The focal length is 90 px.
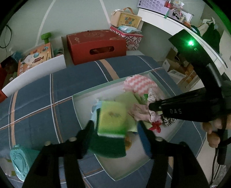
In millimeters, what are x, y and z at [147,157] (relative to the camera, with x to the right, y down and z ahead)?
(83, 150, 183)

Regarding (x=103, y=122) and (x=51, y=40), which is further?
(x=51, y=40)

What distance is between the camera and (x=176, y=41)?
6.5cm

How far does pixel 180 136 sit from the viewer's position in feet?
0.75

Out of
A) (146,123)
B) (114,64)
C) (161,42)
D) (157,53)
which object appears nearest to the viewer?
(146,123)

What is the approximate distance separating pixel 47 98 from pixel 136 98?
27.4 cm

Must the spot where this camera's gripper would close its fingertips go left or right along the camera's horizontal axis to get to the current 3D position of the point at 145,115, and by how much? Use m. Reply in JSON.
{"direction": "right", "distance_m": 0.067}

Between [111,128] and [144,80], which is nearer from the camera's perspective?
[111,128]

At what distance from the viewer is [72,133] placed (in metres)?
0.19

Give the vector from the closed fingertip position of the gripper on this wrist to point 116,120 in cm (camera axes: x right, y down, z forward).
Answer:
(0.3, 0.0, 1.3)

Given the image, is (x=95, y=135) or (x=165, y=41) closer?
(x=95, y=135)

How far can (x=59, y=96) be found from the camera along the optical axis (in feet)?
0.76

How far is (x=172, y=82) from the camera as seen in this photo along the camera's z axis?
0.36m

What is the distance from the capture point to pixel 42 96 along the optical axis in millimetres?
219

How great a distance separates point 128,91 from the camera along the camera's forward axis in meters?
0.27

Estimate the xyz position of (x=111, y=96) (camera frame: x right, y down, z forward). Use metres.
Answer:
(-0.010, -0.009, 0.254)

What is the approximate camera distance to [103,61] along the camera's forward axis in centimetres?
35.9

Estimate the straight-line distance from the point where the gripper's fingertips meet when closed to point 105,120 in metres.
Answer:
0.02

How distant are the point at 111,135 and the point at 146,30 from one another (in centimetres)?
104.3

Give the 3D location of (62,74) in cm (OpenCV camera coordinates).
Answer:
(-19.8, -9.3, 28.2)

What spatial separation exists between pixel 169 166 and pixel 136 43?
0.76 m

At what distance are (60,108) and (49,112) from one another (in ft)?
0.13

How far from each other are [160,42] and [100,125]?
53.70 inches

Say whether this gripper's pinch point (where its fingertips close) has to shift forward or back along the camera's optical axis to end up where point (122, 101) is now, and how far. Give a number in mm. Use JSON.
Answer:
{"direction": "forward", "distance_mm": 101}

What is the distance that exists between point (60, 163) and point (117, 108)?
195mm

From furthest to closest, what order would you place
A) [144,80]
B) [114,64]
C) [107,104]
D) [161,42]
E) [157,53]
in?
[157,53], [161,42], [114,64], [144,80], [107,104]

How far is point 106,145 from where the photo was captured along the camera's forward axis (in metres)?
0.13
